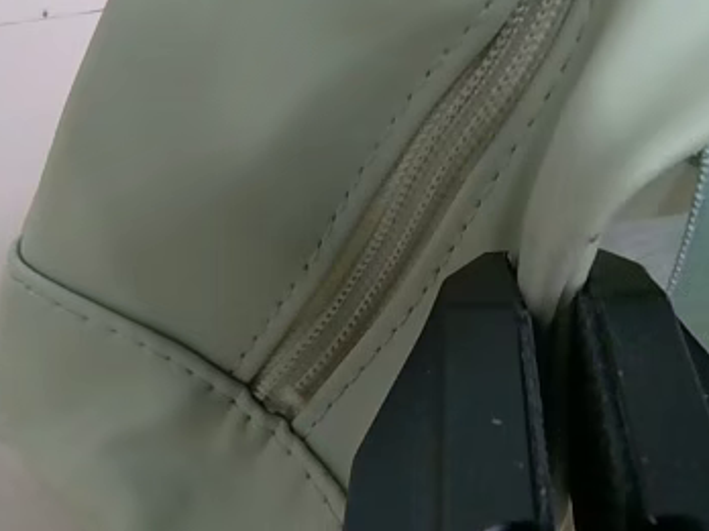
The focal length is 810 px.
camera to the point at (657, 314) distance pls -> 0.073 m.
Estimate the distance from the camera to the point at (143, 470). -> Maybe 0.131 m.
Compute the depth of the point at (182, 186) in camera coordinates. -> That's 0.117 m.
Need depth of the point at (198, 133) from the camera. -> About 0.114 m from the camera.
